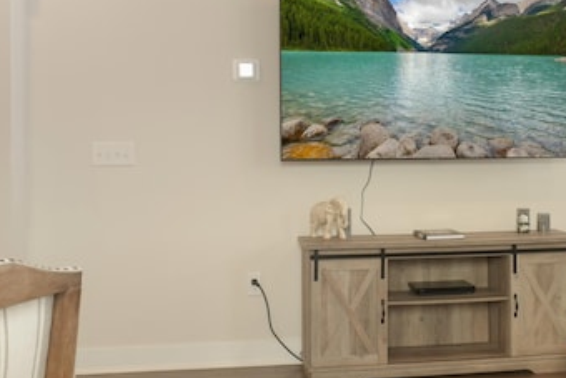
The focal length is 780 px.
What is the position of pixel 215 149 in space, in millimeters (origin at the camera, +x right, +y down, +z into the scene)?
(-362, -218, 4318)

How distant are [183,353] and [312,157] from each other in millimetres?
1284

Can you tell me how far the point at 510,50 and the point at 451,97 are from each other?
0.42 m

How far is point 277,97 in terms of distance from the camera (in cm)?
432

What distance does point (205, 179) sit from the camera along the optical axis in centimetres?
432

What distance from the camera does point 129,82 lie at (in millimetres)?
4263

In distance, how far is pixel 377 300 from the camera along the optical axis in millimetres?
3940

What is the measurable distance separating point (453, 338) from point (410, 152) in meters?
1.08

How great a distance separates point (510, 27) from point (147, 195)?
2189 millimetres

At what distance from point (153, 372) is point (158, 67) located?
5.36ft

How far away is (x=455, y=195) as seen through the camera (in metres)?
4.40

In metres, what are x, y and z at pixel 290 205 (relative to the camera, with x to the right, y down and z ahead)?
(0.05, 0.09, 4.36)

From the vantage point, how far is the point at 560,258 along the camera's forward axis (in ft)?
13.2

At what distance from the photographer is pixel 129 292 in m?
4.33

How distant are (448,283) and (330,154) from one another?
95 centimetres

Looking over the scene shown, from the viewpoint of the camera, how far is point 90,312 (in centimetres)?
431

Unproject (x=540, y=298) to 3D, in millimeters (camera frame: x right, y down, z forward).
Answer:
(1359, 583, 4012)

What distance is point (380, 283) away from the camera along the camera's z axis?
3941mm
